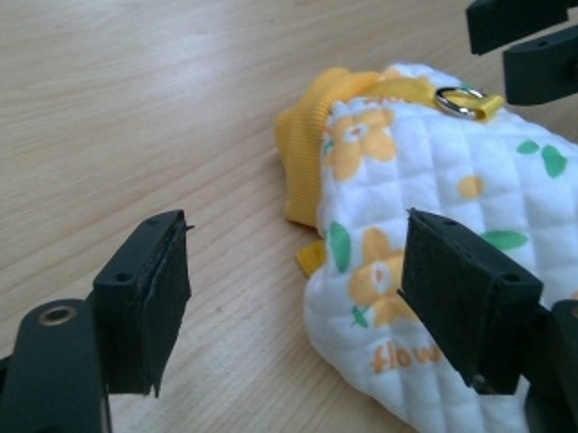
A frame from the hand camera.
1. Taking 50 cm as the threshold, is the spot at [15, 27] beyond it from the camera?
No.
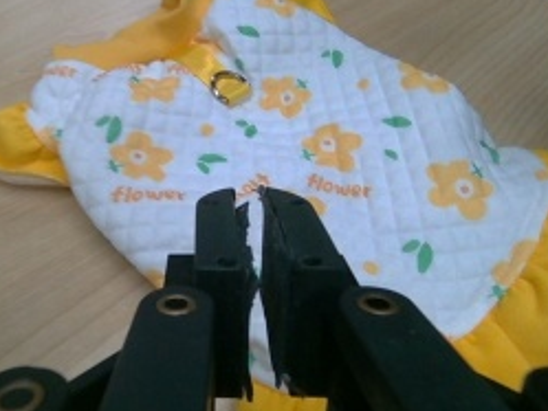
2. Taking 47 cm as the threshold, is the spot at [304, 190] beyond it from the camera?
No.
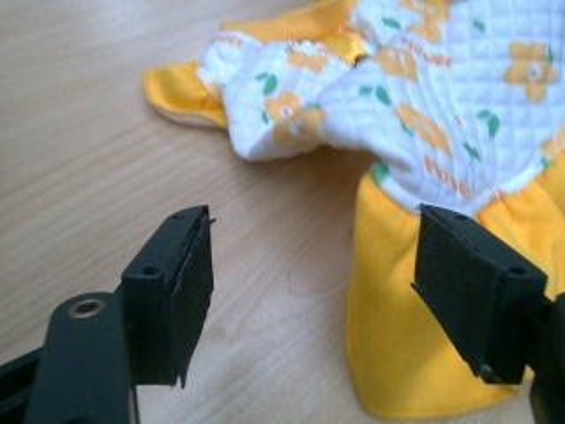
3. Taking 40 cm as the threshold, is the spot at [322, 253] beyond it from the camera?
No.
